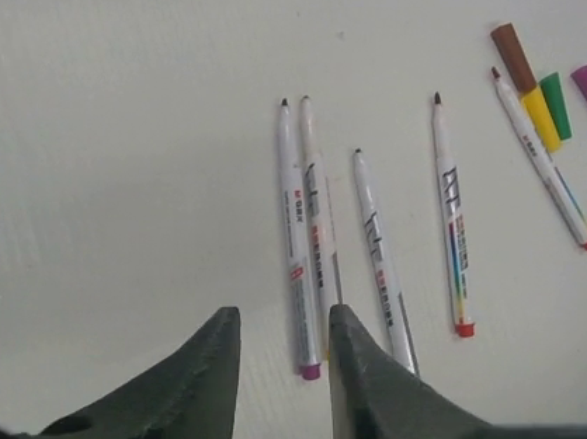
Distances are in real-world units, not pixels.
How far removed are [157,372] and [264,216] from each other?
158mm

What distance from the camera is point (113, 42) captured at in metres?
0.226

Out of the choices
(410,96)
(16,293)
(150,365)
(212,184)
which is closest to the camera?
(150,365)

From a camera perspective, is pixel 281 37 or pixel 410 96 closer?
pixel 281 37

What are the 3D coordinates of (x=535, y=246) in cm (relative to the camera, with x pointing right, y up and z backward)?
(14.9, -1.6, -32.9)

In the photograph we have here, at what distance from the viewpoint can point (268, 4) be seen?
25.7 centimetres

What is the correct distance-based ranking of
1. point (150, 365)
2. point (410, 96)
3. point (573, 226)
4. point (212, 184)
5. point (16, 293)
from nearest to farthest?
point (150, 365) < point (16, 293) < point (212, 184) < point (410, 96) < point (573, 226)

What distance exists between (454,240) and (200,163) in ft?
0.468

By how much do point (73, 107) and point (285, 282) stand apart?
0.117m

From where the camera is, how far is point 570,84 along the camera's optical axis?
34.8 centimetres

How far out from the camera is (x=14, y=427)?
71mm

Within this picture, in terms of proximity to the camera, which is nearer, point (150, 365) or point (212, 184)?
point (150, 365)

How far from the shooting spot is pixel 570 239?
0.344 metres

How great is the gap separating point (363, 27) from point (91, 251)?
0.562 ft

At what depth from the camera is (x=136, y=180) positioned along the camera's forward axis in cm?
22.8

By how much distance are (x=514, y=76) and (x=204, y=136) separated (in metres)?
0.196

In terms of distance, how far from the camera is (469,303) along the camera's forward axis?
29.8 centimetres

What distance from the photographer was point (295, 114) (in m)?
0.260

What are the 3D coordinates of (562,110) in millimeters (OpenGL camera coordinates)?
(167, 68, -332)

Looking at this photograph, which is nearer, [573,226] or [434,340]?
[434,340]

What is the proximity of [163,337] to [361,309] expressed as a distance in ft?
0.324

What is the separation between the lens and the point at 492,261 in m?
0.313

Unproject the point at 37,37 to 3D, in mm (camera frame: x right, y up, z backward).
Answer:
(-99, 70, -214)
